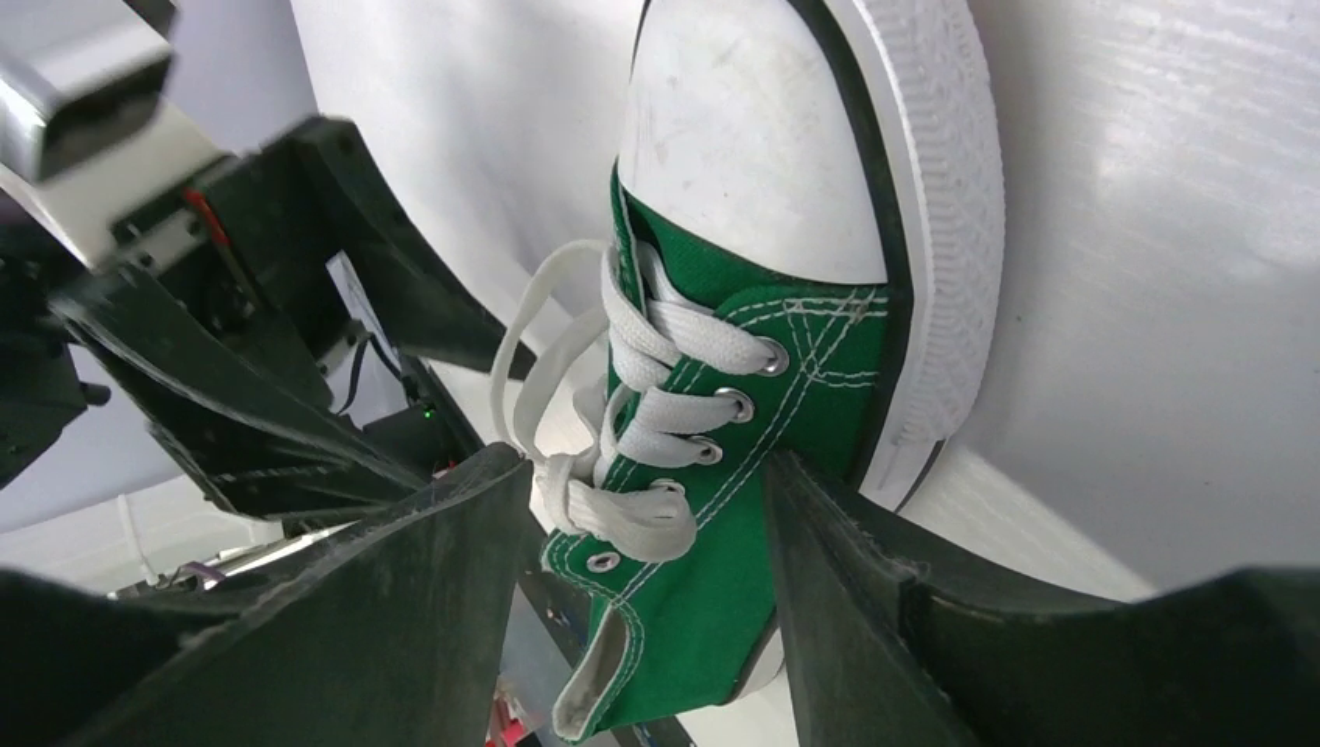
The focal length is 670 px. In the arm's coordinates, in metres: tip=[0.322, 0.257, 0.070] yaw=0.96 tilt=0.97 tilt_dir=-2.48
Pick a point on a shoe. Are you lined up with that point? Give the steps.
Shoe: pixel (799, 260)
Going straight down, the gripper lands at: (678, 436)
Error right in the image ≈ 0.018 m
Error up in the image ≈ 0.048 m
Image right, in the arm's axes = (cos(yaw), sin(yaw)) = (cos(0.96), sin(0.96)) = (0.574, 0.819)
Image up, in the arm's axes = (-sin(yaw), cos(yaw)) = (-0.819, 0.574)
Move = error right × image right + error up × image up = 0.018 × (0.574, 0.819) + 0.048 × (-0.819, 0.574) = (-0.029, 0.042) m
New position = tip + move = (0.322, 0.257) + (-0.029, 0.042) = (0.293, 0.299) m
Length of the move = √((-0.029)² + 0.042²) = 0.051 m
Lined up (within 0.02 m)? 0.051 ≥ 0.02, so no
